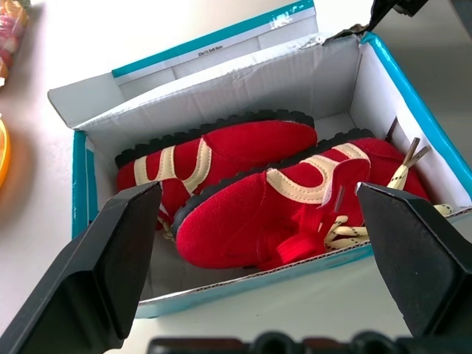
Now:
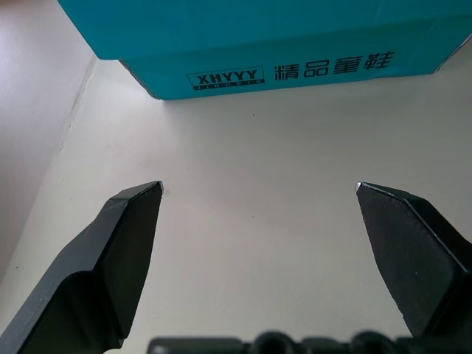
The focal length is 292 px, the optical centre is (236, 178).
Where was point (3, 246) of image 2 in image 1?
out of view
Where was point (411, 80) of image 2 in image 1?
hidden
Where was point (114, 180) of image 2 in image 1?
out of view
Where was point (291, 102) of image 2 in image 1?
[290, 295]
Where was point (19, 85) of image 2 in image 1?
out of view
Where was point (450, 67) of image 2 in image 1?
hidden
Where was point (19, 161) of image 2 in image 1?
out of view
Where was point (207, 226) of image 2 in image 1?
out of view
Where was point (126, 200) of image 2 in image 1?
on the gripper
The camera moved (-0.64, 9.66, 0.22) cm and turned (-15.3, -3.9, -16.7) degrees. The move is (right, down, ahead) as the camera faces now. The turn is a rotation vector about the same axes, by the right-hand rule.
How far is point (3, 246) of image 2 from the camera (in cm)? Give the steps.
Match in image 1: out of view, so can't triangulate
Estimated depth ≈ 23.7 cm
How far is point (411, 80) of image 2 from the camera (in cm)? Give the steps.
Match in image 1: hidden, so can't triangulate
Estimated depth ≈ 21.2 cm
